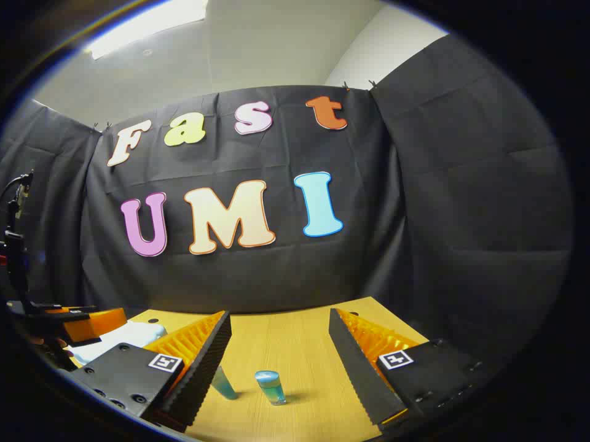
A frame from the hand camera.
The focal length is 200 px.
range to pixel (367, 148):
0.93 meters
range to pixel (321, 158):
0.91 meters
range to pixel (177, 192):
0.80 meters
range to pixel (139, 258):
0.72 meters
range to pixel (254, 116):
0.98 meters
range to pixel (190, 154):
0.86 meters
